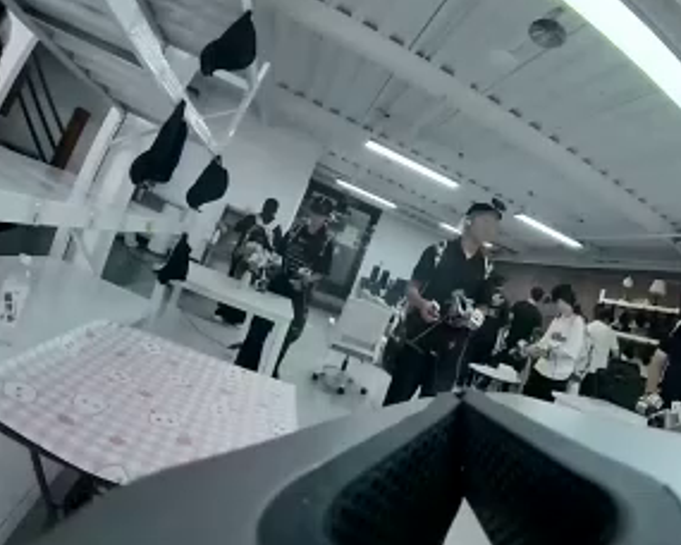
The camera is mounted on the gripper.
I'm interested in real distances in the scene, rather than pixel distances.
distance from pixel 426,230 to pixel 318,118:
1.96 meters.
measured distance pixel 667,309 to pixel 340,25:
4.34 meters.
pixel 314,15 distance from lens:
2.36 meters.
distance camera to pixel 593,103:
1.95 meters.
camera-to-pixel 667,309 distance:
2.93 meters.
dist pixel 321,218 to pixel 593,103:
2.28 meters.
